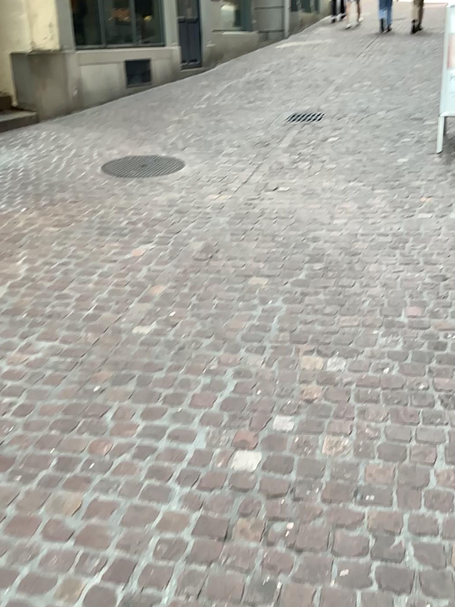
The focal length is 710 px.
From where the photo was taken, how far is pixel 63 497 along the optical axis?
2.26 metres

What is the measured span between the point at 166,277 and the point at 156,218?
40.7 inches

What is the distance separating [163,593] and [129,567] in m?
0.14

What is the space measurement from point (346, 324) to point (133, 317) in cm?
101

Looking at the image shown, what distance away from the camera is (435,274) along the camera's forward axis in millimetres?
3604

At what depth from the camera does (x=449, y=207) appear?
4.53m

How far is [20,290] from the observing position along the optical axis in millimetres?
3790

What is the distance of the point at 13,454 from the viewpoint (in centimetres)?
249

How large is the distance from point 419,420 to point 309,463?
0.45m

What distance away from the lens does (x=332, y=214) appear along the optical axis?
181 inches

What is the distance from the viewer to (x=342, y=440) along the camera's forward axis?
2.42 meters

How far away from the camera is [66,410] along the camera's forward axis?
272cm

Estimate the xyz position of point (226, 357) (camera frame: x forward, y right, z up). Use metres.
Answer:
(3.00, 0.00, -0.23)

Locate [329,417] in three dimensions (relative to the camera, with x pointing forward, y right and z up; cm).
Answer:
(255, 37, -41)

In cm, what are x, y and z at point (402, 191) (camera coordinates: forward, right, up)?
(493, 122, 78)

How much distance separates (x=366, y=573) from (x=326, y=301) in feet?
5.64

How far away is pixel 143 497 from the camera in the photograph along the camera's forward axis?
2.24m
